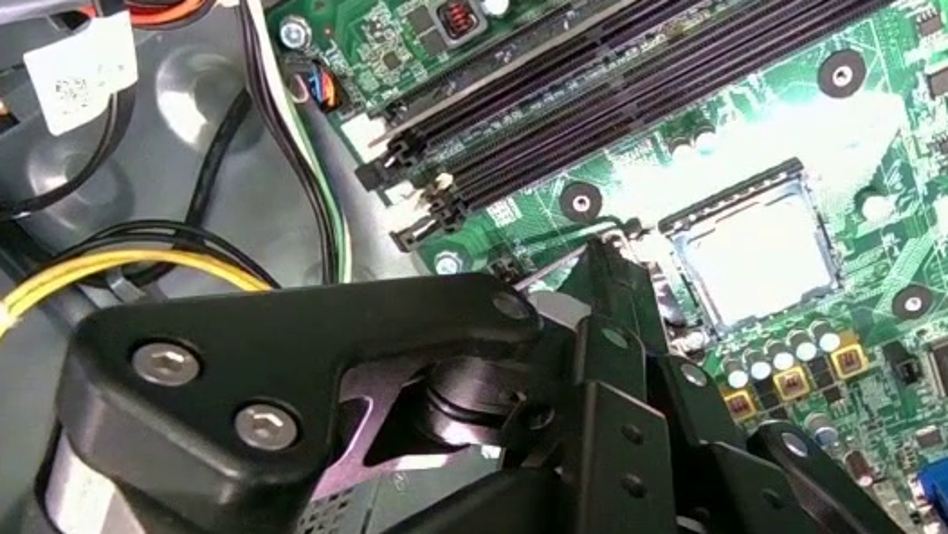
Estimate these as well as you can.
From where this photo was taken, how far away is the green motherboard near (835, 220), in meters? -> I'd estimate 0.203 m.
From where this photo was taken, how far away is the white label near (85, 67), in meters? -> I'd estimate 0.115 m.
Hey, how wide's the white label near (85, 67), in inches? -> The white label near (85, 67): about 0.5 in.
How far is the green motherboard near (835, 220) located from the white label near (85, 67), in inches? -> Somewhere around 7.1 in.
